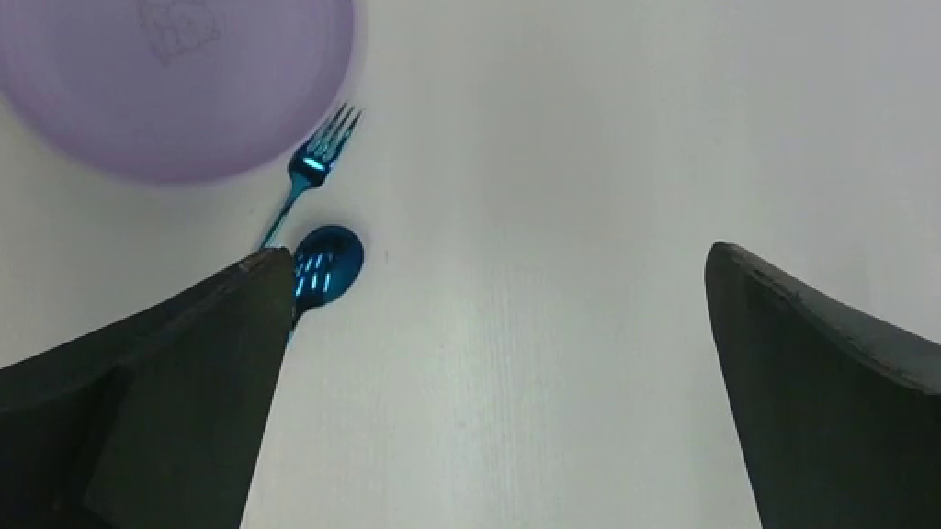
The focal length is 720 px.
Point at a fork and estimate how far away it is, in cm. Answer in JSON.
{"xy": [313, 158], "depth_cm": 43.5}
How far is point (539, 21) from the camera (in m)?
0.509
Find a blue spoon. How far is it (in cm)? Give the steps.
Position in the image: (329, 258)
Edges: (328, 226), (328, 302)
Span in pixels = 302 - 226 = 76 px
Physical span ≈ 4.4 cm
Depth = focal length · physical span / span in pixels = 720 · 4.4 / 76 = 41.7 cm
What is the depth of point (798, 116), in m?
0.590
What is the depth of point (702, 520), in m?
0.510
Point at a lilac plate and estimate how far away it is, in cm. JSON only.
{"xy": [166, 19], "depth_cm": 41.1}
